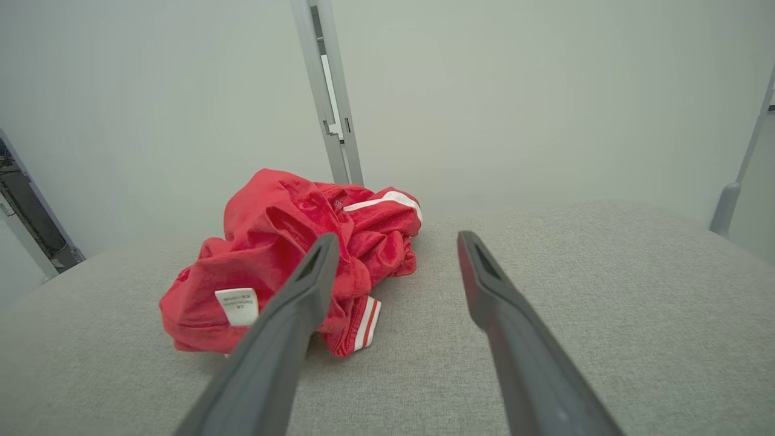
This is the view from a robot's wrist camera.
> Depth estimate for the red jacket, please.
19.0 centimetres
